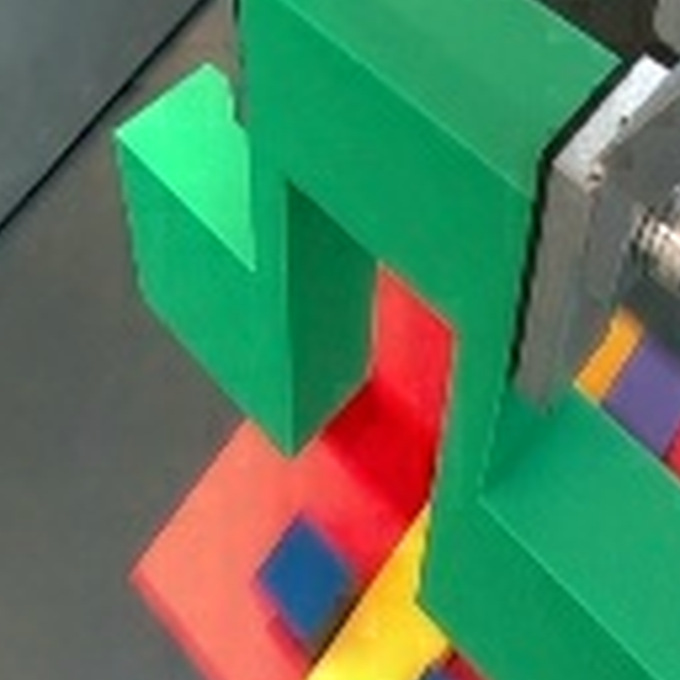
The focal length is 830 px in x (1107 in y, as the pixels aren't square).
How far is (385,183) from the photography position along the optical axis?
0.14m

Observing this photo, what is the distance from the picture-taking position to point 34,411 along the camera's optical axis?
19.27 inches

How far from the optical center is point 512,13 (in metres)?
0.14

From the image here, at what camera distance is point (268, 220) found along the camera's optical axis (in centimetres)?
17.1

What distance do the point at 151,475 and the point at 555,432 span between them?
340mm

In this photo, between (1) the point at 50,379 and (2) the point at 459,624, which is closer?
(2) the point at 459,624

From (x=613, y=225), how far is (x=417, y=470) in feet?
0.97

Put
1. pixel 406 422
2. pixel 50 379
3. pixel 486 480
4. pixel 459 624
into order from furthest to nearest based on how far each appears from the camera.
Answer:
pixel 50 379 > pixel 406 422 > pixel 459 624 > pixel 486 480

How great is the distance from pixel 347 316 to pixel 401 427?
212 mm

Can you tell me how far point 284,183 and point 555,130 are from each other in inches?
2.28

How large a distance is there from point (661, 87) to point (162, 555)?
0.34 metres

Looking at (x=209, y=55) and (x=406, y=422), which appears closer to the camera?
(x=406, y=422)

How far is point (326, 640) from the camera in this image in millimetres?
342

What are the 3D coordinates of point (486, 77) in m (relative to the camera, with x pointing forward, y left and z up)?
(0.129, -0.023, 0.030)

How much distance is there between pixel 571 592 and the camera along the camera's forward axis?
148 millimetres

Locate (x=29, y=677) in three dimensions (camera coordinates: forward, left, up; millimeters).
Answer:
(437, 164, -134)

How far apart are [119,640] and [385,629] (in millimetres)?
168

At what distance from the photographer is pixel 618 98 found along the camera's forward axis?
116 mm

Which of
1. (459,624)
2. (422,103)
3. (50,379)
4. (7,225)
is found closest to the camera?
(422,103)

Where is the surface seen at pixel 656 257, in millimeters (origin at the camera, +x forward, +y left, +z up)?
(108, -42, 8)

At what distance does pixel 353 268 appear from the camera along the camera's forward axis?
7.61 inches

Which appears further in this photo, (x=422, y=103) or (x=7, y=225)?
(x=7, y=225)

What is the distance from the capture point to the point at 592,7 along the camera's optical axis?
42.1 cm
